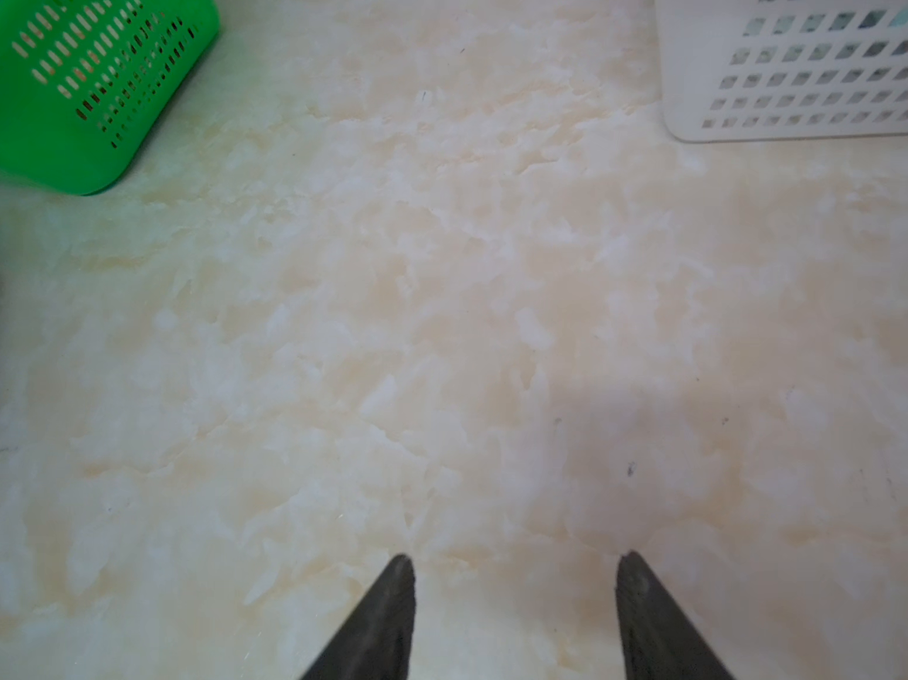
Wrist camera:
Input: Suppose the green basket at (67,71) moved straight down the image without any sideways drift. Would it end up in the left half of the frame?
[1] no [2] yes
Output: [2]
Input: Pushing the white basket at (771,69) rightward: does that bring it nearer the image centre?
[1] no [2] yes
Output: [1]
